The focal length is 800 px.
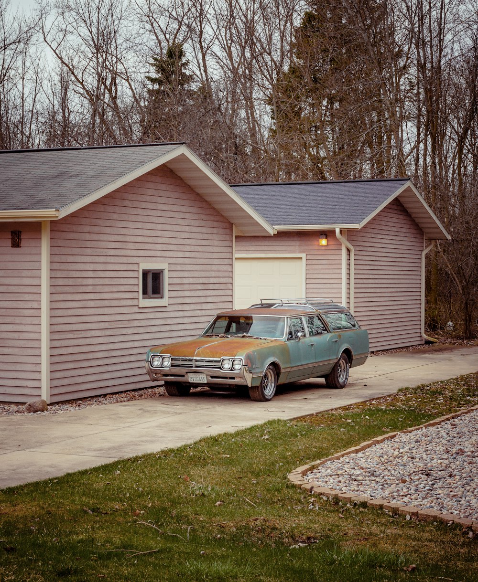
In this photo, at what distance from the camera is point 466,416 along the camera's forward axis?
10.7m

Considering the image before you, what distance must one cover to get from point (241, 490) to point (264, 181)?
91.6ft

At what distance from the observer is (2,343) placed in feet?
40.9

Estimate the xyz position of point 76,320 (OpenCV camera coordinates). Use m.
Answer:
(-2.62, 0.47, 12.87)

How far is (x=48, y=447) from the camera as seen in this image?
8.98 metres

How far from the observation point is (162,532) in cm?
584

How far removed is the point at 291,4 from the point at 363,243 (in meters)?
16.4

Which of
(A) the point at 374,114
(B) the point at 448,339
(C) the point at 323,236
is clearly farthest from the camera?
(A) the point at 374,114

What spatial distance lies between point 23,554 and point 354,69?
29.5 m

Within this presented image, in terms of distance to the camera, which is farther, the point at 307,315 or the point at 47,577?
the point at 307,315

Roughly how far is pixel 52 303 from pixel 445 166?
2103 cm

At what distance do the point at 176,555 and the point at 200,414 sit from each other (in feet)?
19.6

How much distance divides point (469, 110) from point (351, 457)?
24234mm

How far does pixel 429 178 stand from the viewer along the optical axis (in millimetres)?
30359

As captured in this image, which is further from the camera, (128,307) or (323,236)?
(323,236)

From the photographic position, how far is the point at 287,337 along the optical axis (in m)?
13.2

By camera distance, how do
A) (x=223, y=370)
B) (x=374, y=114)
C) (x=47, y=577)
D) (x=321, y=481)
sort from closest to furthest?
(x=47, y=577)
(x=321, y=481)
(x=223, y=370)
(x=374, y=114)

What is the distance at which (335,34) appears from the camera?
31719mm

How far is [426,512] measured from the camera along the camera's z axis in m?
6.16

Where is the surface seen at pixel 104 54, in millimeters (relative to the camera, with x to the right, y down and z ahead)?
(-5772, -10170, 34250)

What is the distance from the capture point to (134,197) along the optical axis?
14266 mm

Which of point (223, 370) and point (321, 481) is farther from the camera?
point (223, 370)

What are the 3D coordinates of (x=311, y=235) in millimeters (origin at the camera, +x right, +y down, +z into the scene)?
(1864, -1427, 20547)
